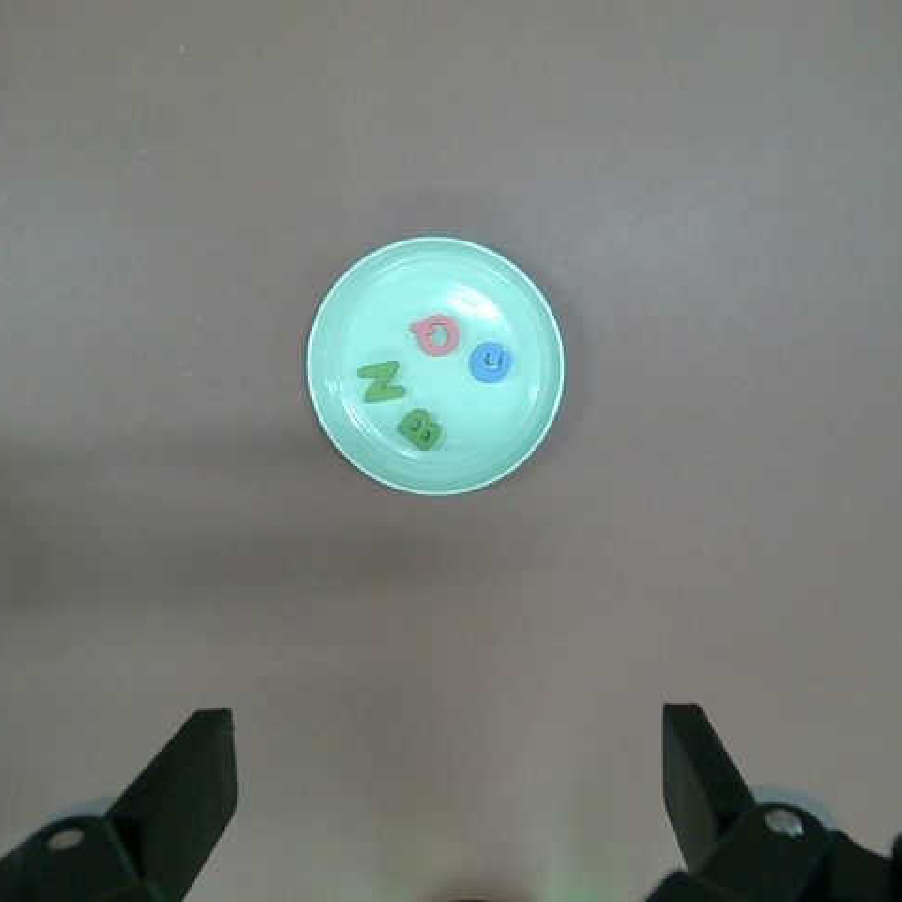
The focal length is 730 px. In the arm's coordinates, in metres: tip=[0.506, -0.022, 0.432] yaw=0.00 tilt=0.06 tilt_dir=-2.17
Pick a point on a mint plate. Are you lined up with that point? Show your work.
Mint plate: at (493, 446)
Spot straight below the gripper: (495, 440)
Gap right in the image ≈ -0.002 m
Gap up in the image ≈ -0.004 m
Image right, in the arm's axes = (cos(yaw), sin(yaw)) = (cos(0.00), sin(0.00)) = (1.000, 0.000)
Image up, in the arm's axes = (-sin(yaw), cos(yaw)) = (0.000, 1.000)
Move = gap right × image right + gap up × image up = -0.002 × (1.000, 0.000) + (-0.004) × (0.000, 1.000) = (-0.002, -0.004) m
Goal = tip + move = (0.506, -0.022) + (-0.002, -0.004) = (0.504, -0.026) m
Distance to move = √((-0.002)² + (-0.004)²) = 0.004 m
Lined up (within 0.02 m)? 0.004 < 0.02, so yes
